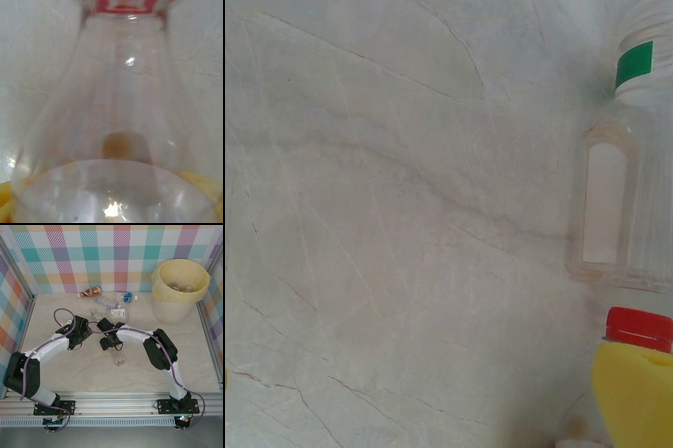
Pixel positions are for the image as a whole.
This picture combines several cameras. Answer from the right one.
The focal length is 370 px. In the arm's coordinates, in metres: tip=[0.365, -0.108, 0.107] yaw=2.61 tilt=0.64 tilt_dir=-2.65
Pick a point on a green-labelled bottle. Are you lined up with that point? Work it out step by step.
Green-labelled bottle: at (644, 160)
Spot straight below the gripper: (340, 313)
Offset right in the picture ≈ 0.138 m
Offset up in the picture ≈ 0.072 m
Picture right, in the arm's axes = (cos(yaw), sin(yaw)) = (cos(2.61), sin(2.61)) = (-0.862, 0.507)
Picture up, in the arm's axes = (-sin(yaw), cos(yaw)) = (-0.507, -0.862)
Move = offset right × picture right + offset up × picture up = 0.138 × (-0.862, 0.507) + 0.072 × (-0.507, -0.862) = (-0.155, 0.008) m
New position = tip + move = (0.365, -0.108) + (-0.155, 0.008) = (0.210, -0.100) m
Length of the move = √((-0.155)² + 0.008²) = 0.155 m
Lined up (within 0.02 m)? 0.155 ≥ 0.02, so no
